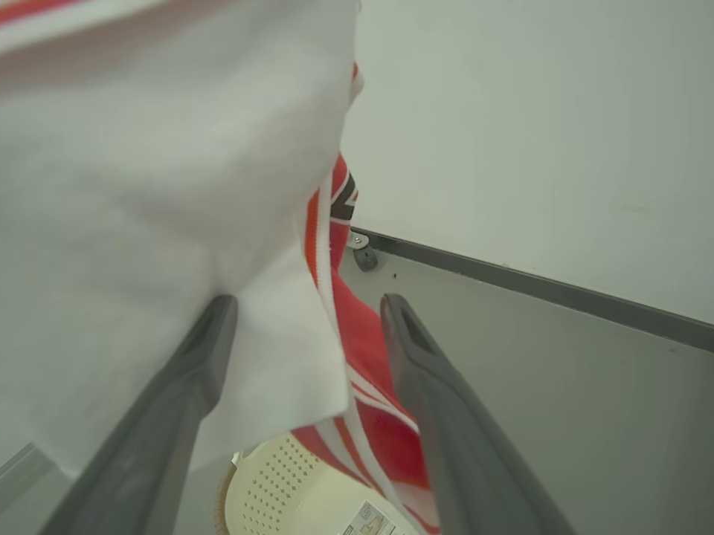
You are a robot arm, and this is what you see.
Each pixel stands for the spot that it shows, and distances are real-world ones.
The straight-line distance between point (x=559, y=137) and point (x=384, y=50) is 0.28 m.
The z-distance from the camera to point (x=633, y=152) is 0.45 m.
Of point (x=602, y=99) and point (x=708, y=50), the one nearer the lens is point (x=708, y=50).
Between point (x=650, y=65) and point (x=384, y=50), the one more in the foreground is point (x=650, y=65).
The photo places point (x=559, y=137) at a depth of 0.49 m.
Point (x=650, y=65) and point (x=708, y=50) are 0.05 m apart.
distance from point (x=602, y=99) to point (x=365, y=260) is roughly 0.49 m
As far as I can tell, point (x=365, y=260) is 0.81 m from the camera.
